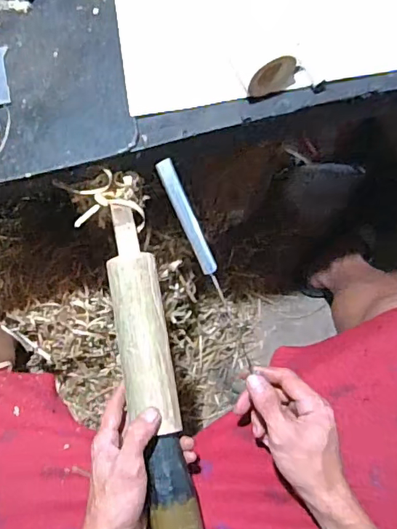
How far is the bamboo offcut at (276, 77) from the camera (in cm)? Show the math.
Edges: (247, 91), (299, 65)
Physical size ≈ 5.6 cm
Size in pixels = √((299 − 247)² + (91 − 65)²) = 58 px
Focal length ≈ 490 px
Distance from the camera = focal length × physical size ÷ size in pixels = 490 × 5.6 ÷ 58 = 47.3 cm
